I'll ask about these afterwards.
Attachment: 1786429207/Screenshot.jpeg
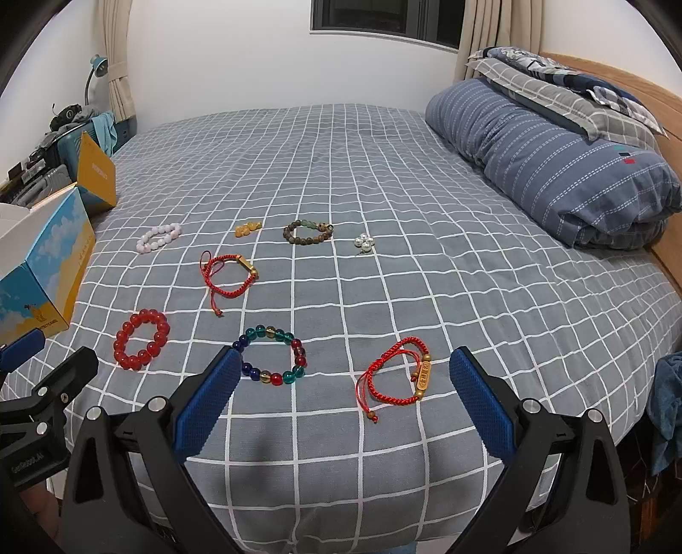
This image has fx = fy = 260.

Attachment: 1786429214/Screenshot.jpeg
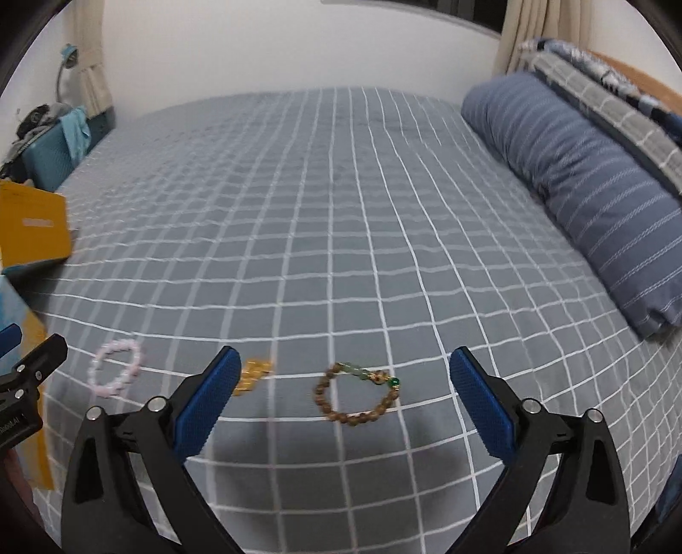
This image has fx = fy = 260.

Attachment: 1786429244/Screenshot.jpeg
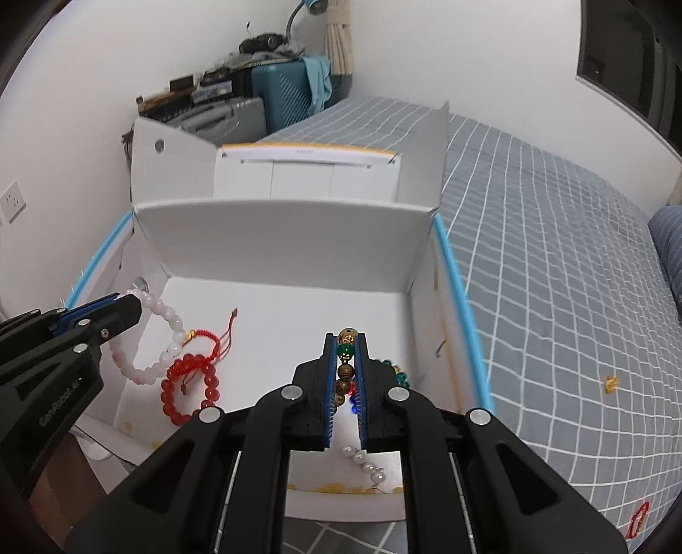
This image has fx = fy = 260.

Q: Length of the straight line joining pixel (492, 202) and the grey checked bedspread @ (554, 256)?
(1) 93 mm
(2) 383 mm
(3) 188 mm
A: 3
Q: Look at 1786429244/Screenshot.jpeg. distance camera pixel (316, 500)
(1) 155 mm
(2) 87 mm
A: 1
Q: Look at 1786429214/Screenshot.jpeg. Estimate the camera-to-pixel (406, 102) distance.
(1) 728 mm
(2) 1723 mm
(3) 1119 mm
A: 1
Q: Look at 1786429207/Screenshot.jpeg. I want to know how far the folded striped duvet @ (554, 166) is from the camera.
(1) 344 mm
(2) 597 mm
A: 1
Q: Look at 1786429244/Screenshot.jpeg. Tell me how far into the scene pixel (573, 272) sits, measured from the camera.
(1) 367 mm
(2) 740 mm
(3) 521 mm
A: 1
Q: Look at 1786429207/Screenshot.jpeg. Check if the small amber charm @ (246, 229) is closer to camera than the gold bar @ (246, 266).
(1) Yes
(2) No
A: 2
